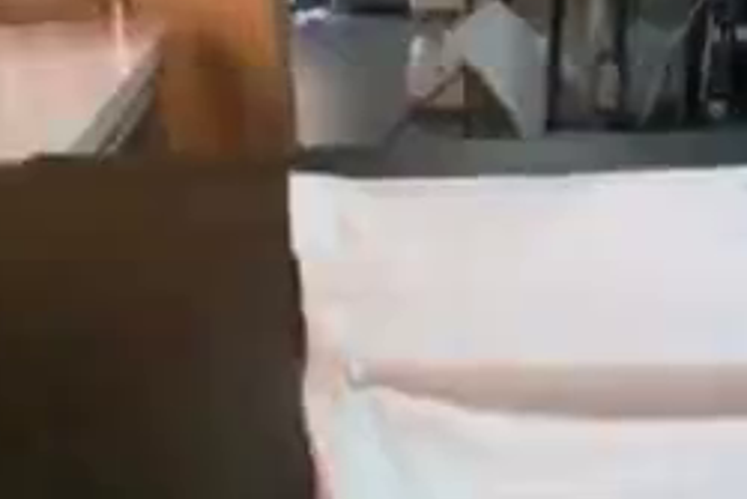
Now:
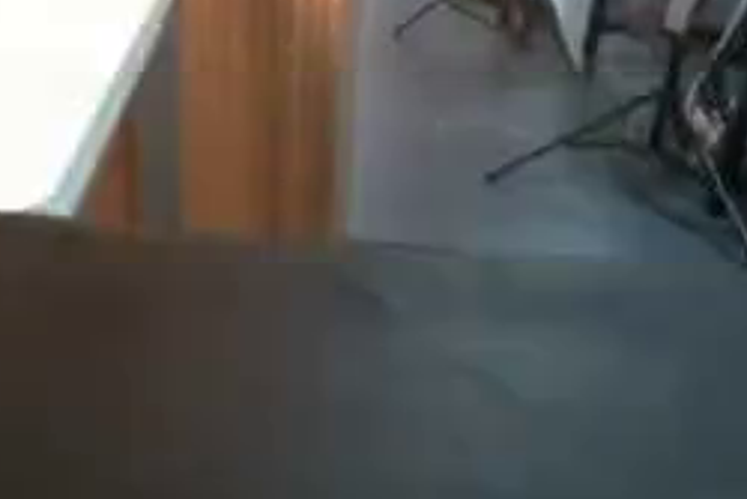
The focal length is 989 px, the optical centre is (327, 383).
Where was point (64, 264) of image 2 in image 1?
[77, 176]
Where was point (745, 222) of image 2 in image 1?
hidden
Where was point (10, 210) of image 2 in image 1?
[42, 160]
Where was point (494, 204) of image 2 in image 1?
hidden
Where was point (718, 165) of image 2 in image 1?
hidden
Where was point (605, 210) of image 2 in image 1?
hidden
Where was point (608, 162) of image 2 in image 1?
hidden
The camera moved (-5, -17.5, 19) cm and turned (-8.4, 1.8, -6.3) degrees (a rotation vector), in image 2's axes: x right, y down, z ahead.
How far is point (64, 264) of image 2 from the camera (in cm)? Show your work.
Same point in image 1: (77, 176)
Lens distortion: small
Corrected for the turn = (77, 176) rotated by (8.4, -1.8, 6.3) degrees = (65, -13)
Shift in y = -13 - 264 = -277 px
Pixels from centre = -13 - 383 = -396 px
Depth = (focal length * move down - pixels from centre * move ahead) / shift = (989 * (-17.5) - (-396) * 19) / (-277) = (-17307.5 - (-7524)) / (-277) = -9783.5 / (-277) = 35.3 cm
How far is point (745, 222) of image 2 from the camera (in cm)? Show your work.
Same point in image 1: hidden, so can't triangulate
Depth by eye: about 214.3 cm
